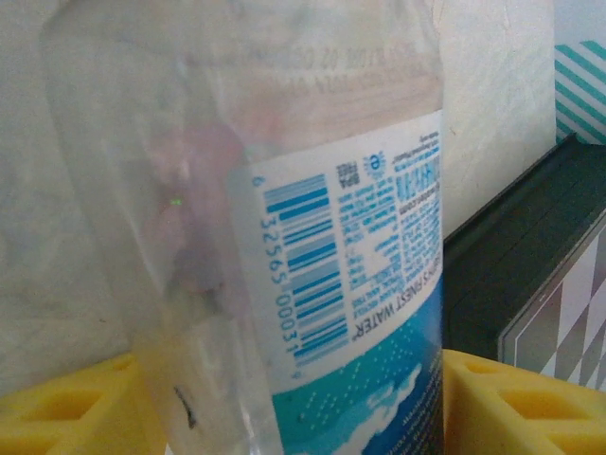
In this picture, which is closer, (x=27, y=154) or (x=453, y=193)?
(x=27, y=154)

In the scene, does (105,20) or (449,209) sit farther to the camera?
(449,209)

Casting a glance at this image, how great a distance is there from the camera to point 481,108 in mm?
159

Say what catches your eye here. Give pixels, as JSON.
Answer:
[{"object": "clear plastic bottle", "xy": [350, 238]}]

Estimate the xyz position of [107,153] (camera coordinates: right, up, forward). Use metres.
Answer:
(-0.036, 0.014, 0.070)

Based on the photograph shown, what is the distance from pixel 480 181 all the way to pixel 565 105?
9.9 centimetres

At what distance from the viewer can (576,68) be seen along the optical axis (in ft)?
0.681

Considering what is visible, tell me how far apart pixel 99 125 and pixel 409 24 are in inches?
3.78

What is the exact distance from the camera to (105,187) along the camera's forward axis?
0.072 metres

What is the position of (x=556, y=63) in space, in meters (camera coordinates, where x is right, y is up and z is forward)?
(0.149, 0.095, 0.212)

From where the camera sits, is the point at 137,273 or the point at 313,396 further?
the point at 137,273

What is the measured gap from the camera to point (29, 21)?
63mm

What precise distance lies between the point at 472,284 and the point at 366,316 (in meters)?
0.104

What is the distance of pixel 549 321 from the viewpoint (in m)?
0.151

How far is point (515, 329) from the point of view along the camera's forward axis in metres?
0.126

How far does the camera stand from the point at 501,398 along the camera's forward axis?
0.065 metres

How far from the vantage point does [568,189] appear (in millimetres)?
182

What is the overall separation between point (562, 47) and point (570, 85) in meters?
0.022
